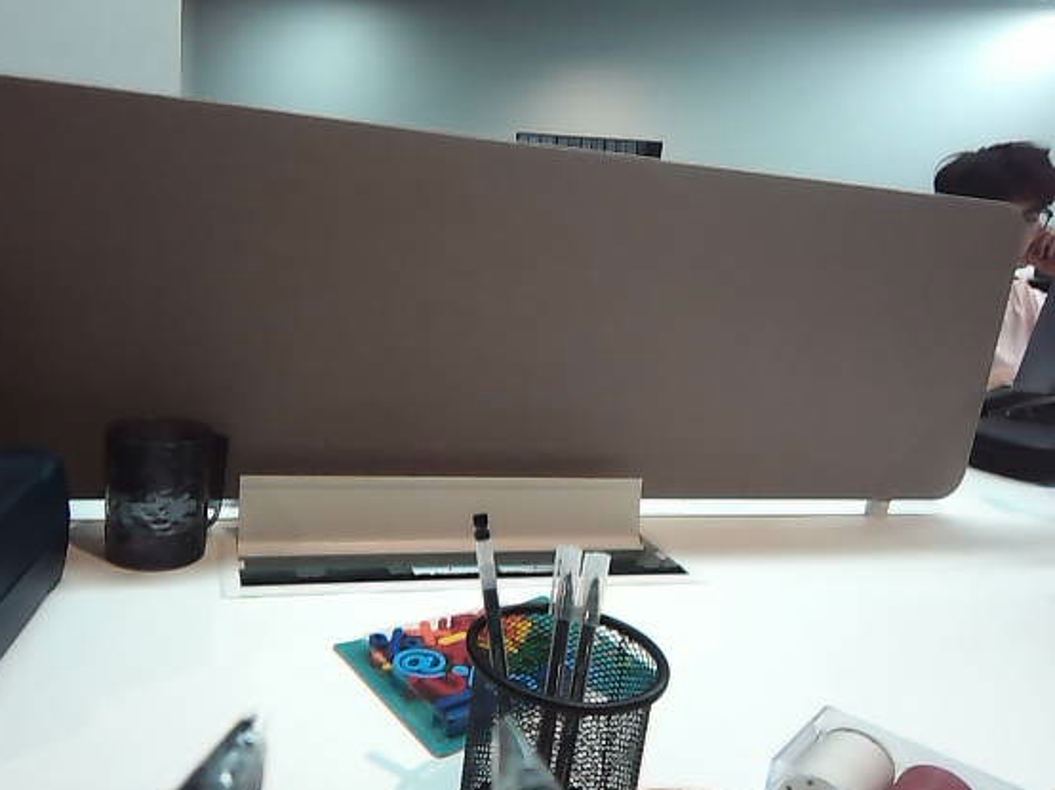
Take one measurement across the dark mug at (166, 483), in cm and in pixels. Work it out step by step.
Real size ≈ 11.5 cm
Edge pixels: (166, 419), (166, 568)
Size in the image = 568 − 419 = 149 px
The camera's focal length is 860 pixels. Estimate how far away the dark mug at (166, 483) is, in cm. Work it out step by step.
Depth = focal length × real size ÷ size in the image = 860 × 11.5 ÷ 149 = 66.4 cm
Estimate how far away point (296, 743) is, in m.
0.462
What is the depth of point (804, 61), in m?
5.129
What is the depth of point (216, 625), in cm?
57.8
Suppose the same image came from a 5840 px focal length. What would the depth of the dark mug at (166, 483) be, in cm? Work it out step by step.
Depth = focal length × real size ÷ size in the image = 5840 × 11.5 ÷ 149 = 450.7 cm
